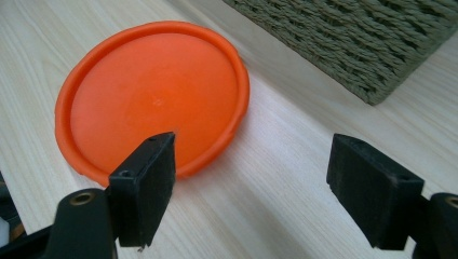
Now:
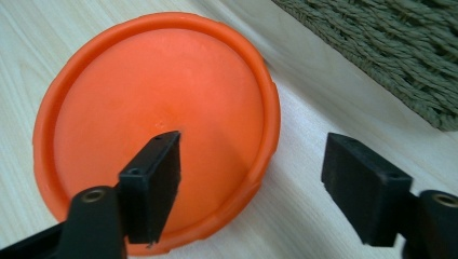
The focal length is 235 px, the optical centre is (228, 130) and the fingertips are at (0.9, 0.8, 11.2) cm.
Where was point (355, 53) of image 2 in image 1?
[307, 51]
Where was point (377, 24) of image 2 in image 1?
[316, 27]
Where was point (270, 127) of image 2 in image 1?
[242, 97]
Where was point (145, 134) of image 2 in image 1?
[145, 110]
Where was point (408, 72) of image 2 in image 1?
[342, 61]
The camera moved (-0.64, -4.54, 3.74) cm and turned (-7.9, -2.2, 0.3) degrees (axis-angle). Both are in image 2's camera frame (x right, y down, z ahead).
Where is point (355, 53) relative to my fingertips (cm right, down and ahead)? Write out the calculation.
Match in image 1: (307, 51)
Lens distortion: small
With the camera's turn undone = (307, 51) rotated by (7.9, 2.2, -0.3) degrees = (322, 11)
Disparity in y = 11 - 53 = -42 px
Pixels from centre = 11 - 130 = -119 px
Depth = (focal length * move down - pixels from centre * move ahead) / disparity = (235 * (-4.54) - (-119) * 3.74) / (-42) = (-1066.9 - (-445.06)) / (-42) = -621.84 / (-42) = 14.8 cm
Right of the camera = (x - centre x) * depth / focal length = (355 - 228) * 14.8 / 235 = 8.0 cm
Down from the camera = (y - centre y) * depth / focal length = (53 - 130) * 14.8 / 235 = -4.8 cm
Offset = (right, down, depth) - fingertips = (8.0, -4.8, 14.8) - (0.9, 0.8, 11.2) = (7.1, -5.6, 3.6) cm
Between the fingers? no
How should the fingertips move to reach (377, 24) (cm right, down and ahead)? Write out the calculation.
Match in image 1: (316, 27)
Lens distortion: small
With the camera's turn undone = (316, 27) rotated by (7.9, 2.2, -0.3) degrees = (333, -17)
Disparity in x = 333 - 377 = -44 px
Pixels from centre = 333 - 228 = 105 px
Depth = (focal length * move right - pixels from centre * move ahead) / disparity = (235 * (-0.64) - 105 * 3.74) / (-44) = (-150.4 - 392.7) / (-44) = -543.1 / (-44) = 12.3 cm
Right of the camera = (x - centre x) * depth / focal length = (377 - 228) * 12.3 / 235 = 7.8 cm
Down from the camera = (y - centre y) * depth / focal length = (24 - 130) * 12.3 / 235 = -5.5 cm
Offset = (right, down, depth) - fingertips = (7.8, -5.5, 12.3) - (0.9, 0.8, 11.2) = (6.9, -6.3, 1.1) cm
Between the fingers? no
